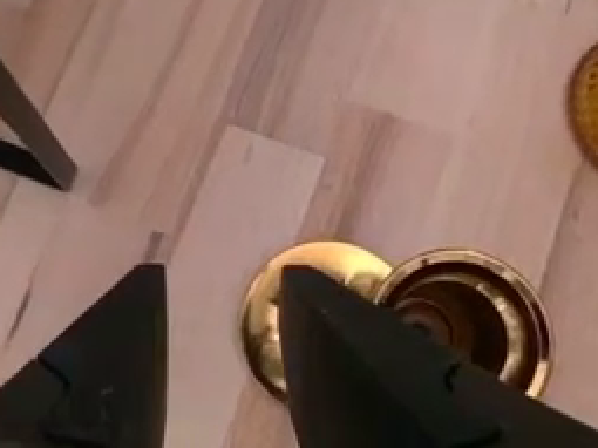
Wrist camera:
Question: How far is the surface at (526, 163) from where the picture was taken?
Answer: From where the picture was taken, the surface at (526, 163) is about 32.0 centimeters away.

Question: Find the distance between the surface at (191, 102) and the camera.
Answer: The depth of the surface at (191, 102) is 30.7 centimeters.

Question: What's nearer the camera in this picture, the surface at (345, 256) or the surface at (106, 421)?
Answer: Looking at the surface at (345, 256) and the surface at (106, 421), the camera sits closer to the surface at (106, 421).

